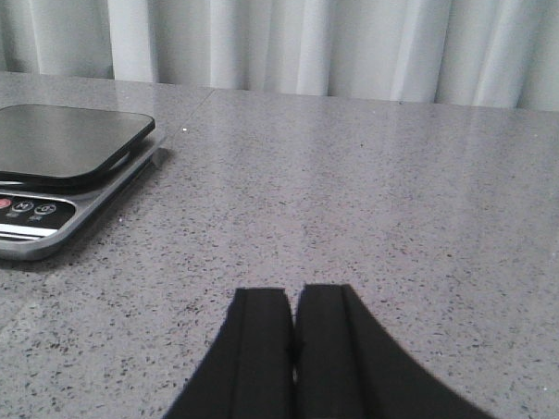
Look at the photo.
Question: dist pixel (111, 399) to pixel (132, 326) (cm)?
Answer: Roughly 4.4 centimetres in a straight line.

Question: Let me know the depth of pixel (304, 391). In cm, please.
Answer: The depth is 7.6 centimetres.

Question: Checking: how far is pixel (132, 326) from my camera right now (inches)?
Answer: About 9.1 inches from the camera.

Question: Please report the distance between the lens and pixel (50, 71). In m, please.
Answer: About 0.694 metres from the camera.

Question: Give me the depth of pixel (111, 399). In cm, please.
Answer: Close to 19.3 centimetres.

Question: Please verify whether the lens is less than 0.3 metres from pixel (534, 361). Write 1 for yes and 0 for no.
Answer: 1

